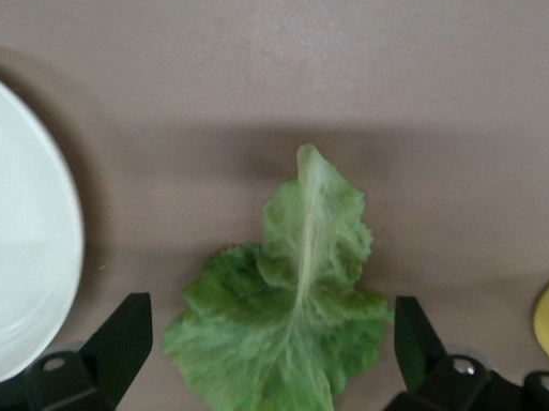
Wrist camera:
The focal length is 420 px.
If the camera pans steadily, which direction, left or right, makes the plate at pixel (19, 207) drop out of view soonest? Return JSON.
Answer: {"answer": "right"}
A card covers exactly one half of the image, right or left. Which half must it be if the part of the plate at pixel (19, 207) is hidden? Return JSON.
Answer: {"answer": "left"}
